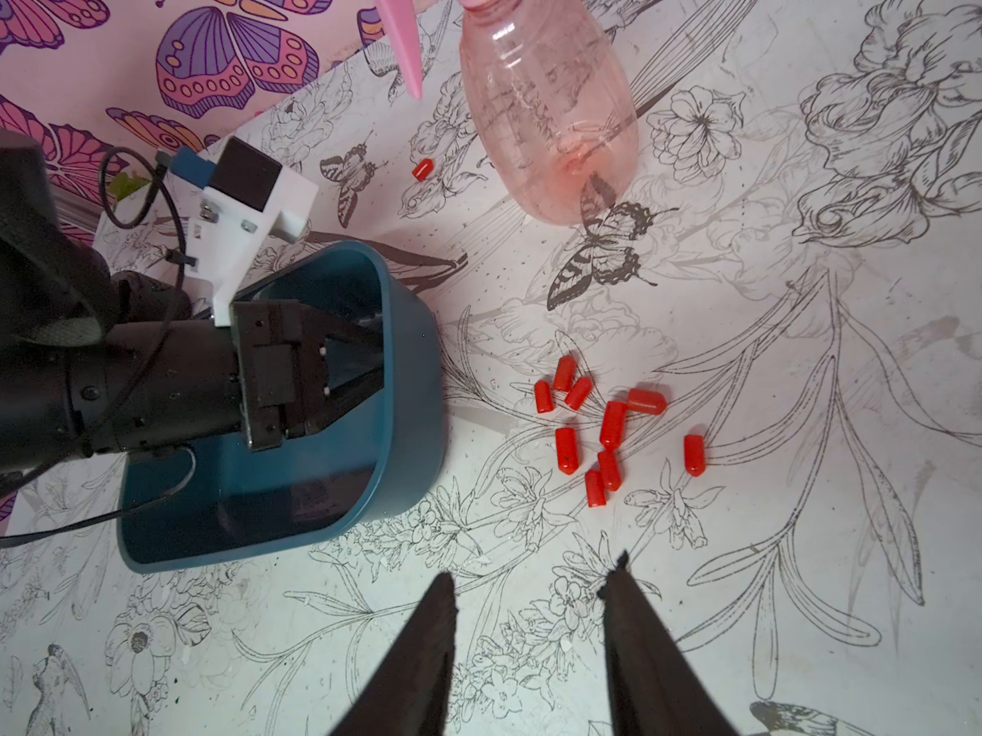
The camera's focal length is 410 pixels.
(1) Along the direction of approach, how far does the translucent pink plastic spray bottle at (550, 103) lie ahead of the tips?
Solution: Around 0.16 meters to go.
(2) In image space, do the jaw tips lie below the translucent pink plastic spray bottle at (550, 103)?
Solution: Yes.
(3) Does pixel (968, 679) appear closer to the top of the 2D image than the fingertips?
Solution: No.
